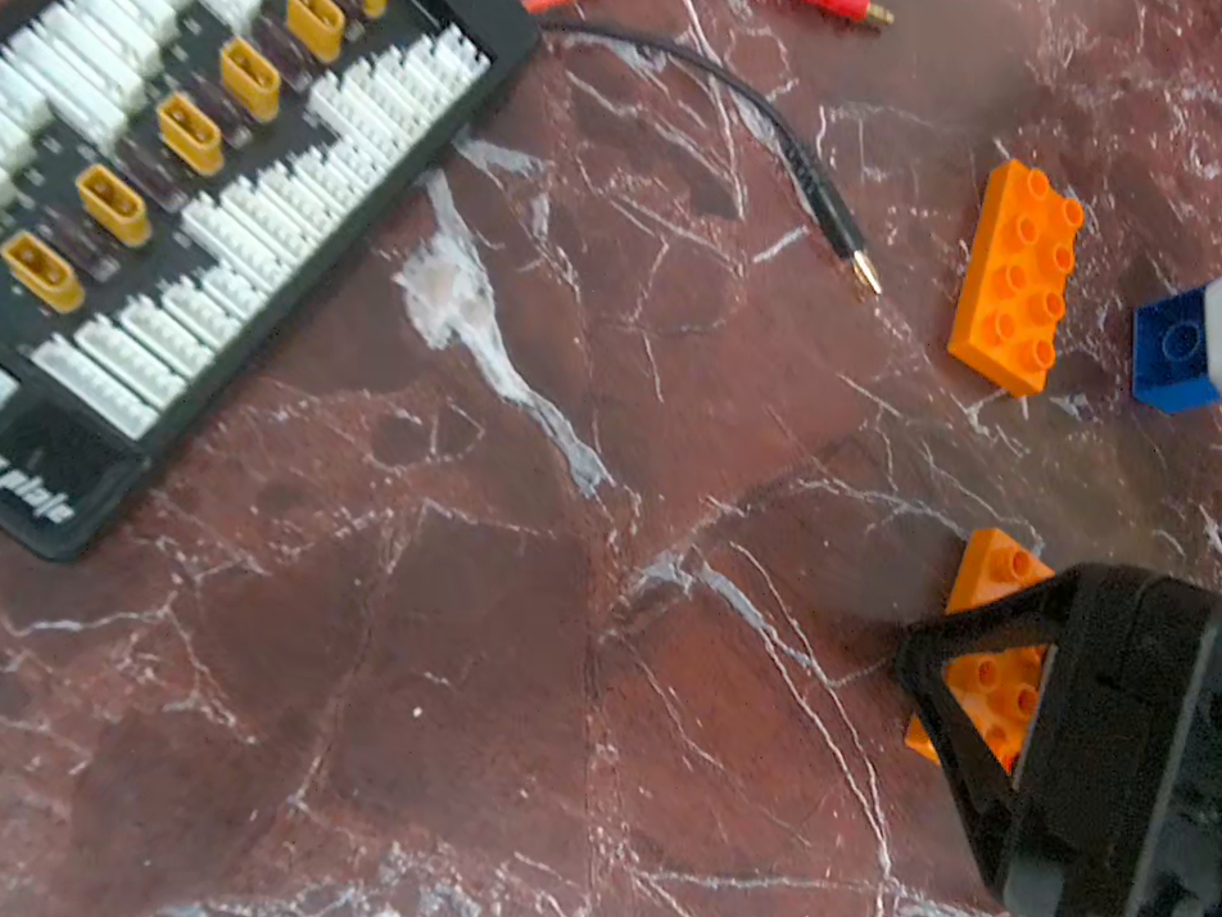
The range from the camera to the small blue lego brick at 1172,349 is 29.1 cm.
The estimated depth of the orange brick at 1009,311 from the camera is 26.4 cm.
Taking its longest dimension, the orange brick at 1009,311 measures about 6.6 cm.
